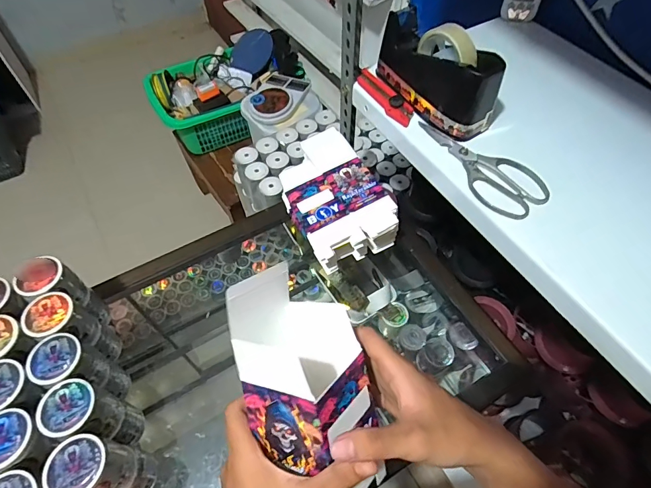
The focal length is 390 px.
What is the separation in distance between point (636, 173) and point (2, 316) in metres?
0.889

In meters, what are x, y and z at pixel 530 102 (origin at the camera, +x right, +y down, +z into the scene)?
(0.371, -0.257, 0.711)

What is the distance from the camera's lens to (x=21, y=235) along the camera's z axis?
6.999 ft

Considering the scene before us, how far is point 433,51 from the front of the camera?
1.830 feet

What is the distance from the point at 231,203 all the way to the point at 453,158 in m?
0.994

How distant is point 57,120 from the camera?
210.9 cm

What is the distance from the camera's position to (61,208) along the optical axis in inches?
86.72

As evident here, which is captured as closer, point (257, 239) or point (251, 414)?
point (251, 414)

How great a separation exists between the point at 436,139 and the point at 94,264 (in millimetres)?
2400

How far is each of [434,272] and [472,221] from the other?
129 mm

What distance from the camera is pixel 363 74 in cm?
62.9

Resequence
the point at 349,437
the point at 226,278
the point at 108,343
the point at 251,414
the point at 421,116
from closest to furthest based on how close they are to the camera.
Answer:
the point at 349,437
the point at 251,414
the point at 108,343
the point at 421,116
the point at 226,278

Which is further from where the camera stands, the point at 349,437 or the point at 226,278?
the point at 226,278

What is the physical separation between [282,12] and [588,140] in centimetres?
119.5

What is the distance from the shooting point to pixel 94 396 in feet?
1.317

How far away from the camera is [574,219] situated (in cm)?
76.5

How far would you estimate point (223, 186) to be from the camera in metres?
1.402

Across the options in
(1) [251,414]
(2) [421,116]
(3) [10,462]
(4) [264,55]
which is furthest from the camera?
(4) [264,55]

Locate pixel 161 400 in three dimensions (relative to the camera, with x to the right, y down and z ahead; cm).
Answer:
(-44.0, 41.8, 104.8)

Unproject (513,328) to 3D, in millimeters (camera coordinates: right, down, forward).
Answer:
(348, 157, 726)

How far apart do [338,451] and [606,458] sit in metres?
0.597

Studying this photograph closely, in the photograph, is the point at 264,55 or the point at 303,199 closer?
the point at 303,199

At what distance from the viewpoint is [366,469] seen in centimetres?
28.0
